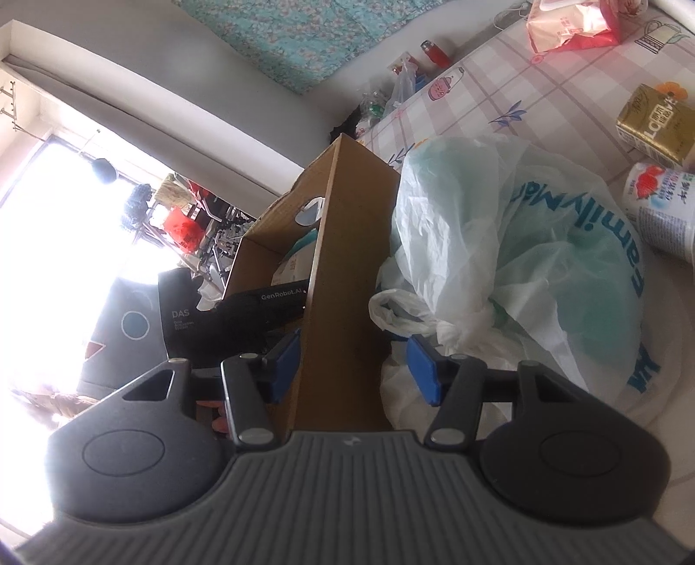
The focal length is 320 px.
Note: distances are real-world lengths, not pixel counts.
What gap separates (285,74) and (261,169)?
0.647 meters

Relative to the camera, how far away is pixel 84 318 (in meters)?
1.888

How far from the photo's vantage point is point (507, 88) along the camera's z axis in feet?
1.125

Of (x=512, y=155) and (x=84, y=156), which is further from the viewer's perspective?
(x=84, y=156)

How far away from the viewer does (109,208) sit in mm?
2259

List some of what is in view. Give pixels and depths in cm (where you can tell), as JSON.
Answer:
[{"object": "gold carton", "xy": [656, 126]}, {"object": "knotted white-green plastic bag", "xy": [521, 261], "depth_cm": 15.7}, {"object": "box wall", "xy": [348, 261], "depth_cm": 28.3}, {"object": "white tub", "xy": [660, 209]}, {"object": "checked tablecloth", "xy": [500, 100], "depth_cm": 34.7}]

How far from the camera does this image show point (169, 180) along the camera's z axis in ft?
8.544

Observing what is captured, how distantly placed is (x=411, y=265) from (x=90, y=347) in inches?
100.78

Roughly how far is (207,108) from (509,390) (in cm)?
174.1

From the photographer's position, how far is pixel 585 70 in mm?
240

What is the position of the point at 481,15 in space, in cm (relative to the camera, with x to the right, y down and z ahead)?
(70.0, -135.6, 126.9)

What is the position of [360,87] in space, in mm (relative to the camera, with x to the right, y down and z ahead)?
(47, -1099, 1796)

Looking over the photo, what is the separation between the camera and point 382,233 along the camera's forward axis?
1.079 ft

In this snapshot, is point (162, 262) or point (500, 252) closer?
point (500, 252)

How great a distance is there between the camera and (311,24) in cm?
144.0

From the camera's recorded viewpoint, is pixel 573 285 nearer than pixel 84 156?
Yes

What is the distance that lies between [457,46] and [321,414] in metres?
1.941

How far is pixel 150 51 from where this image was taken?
1.232 meters
